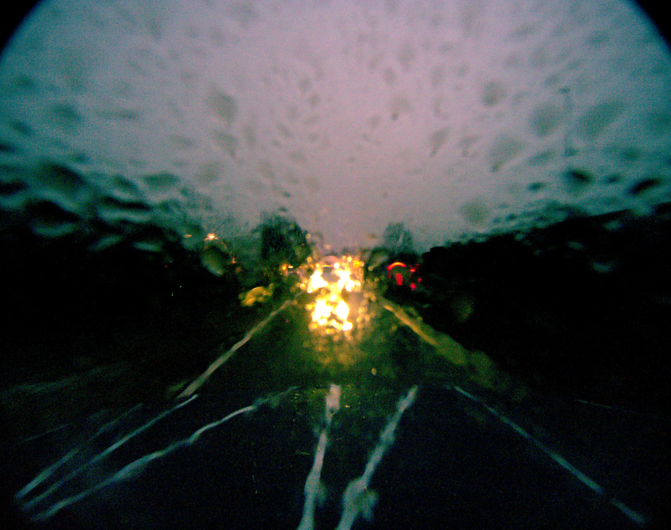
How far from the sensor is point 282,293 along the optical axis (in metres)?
13.3

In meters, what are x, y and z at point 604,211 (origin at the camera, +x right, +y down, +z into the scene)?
(11.08, -2.33, 9.76)

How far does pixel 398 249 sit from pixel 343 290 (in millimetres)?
3848

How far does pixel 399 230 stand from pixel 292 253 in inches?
509

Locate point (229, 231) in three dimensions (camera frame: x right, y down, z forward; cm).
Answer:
(-826, -279, 1808)

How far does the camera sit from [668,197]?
7612 millimetres

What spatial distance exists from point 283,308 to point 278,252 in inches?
608

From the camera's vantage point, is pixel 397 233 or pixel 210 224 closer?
pixel 397 233

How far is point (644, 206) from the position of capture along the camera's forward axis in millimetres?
7423

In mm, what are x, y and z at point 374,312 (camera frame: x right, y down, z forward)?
(1292, 1543, 8051)

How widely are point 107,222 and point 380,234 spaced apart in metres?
10.7

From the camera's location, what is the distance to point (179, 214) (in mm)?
13513

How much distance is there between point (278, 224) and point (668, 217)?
22.5 metres

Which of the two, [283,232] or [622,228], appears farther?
[283,232]

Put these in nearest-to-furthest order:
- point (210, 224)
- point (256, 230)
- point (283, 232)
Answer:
point (210, 224) < point (283, 232) < point (256, 230)

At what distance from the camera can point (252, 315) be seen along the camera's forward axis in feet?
27.8

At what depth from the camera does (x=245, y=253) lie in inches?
412

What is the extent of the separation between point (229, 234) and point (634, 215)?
19.4 meters

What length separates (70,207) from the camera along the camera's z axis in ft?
26.6

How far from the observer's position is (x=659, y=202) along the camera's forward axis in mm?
7846

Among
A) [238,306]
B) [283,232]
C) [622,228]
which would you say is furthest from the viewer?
[283,232]

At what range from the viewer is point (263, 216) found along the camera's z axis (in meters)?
23.8
